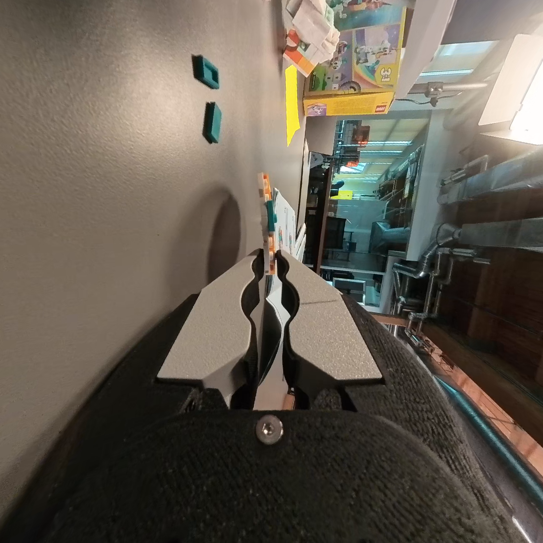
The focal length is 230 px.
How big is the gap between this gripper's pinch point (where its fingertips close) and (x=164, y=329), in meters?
0.089

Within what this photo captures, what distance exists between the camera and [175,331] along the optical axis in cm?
7.9

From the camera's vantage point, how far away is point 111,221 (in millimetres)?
67

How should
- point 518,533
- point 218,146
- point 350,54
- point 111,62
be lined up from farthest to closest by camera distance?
point 350,54 > point 218,146 > point 111,62 > point 518,533

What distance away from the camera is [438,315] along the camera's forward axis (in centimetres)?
466.6

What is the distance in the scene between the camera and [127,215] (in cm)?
7.3

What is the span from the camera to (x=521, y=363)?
3.029 metres

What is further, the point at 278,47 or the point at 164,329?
the point at 278,47

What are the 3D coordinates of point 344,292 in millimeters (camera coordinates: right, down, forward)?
(685, 196, 2143)

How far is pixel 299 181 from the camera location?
1.472 feet

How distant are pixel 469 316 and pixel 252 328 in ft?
16.984

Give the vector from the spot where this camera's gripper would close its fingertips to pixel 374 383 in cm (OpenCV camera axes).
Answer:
(2.9, 4.5, -9.0)

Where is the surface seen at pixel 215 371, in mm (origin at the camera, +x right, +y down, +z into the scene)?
(-16, 29, 66)

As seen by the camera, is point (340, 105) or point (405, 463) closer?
point (405, 463)

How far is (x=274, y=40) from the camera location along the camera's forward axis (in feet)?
0.654

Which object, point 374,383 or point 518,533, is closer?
point 518,533

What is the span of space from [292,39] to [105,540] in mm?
340

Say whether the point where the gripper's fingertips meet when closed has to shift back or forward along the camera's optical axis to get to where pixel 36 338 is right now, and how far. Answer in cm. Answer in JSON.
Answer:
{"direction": "back", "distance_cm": 10.1}

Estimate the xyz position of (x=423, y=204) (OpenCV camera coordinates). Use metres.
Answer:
(3.040, -1.338, 4.556)

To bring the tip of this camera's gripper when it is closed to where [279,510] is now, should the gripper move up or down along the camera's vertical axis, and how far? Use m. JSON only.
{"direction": "down", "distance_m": 0.055}

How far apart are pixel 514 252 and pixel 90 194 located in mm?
4777

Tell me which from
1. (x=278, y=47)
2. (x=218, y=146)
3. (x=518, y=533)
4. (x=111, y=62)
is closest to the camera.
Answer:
(x=518, y=533)

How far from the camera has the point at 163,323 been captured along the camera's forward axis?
0.082 meters

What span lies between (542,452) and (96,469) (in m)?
4.311

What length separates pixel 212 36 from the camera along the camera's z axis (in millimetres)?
107

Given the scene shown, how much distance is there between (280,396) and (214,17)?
61.7cm

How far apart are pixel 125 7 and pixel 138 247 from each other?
68 mm
